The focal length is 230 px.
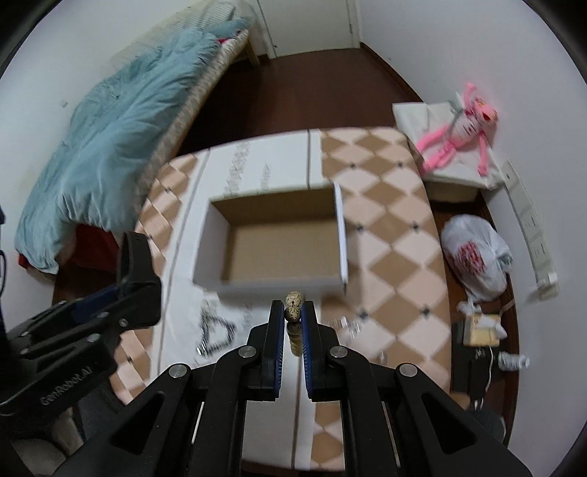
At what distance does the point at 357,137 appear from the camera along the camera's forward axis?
382mm

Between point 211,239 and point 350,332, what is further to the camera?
point 211,239

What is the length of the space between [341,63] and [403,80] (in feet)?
2.100

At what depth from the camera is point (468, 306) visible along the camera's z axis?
56.6 cm

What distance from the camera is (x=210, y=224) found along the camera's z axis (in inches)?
11.72

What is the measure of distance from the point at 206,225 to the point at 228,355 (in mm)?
239

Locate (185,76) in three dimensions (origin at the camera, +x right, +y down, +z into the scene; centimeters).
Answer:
(-41.3, -67.0, 61.0)

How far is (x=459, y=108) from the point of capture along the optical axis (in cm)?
56.5

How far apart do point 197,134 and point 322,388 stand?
1.604 metres

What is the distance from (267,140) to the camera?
426mm

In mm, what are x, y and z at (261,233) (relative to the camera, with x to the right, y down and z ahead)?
(-46, -24, 337)

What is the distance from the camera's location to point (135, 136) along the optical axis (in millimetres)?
443

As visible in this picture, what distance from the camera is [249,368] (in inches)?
2.92

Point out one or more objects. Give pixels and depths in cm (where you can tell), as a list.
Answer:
- plastic bag (477,257): 47.6 cm
- box (272,242): 32.6 cm
- wooden bead bracelet (294,306)
- pink plush toy (459,139): 56.8 cm

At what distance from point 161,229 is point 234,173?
18.4cm

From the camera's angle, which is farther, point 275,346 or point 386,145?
point 386,145

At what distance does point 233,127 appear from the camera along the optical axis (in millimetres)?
1217

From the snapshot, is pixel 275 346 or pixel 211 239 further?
pixel 211 239
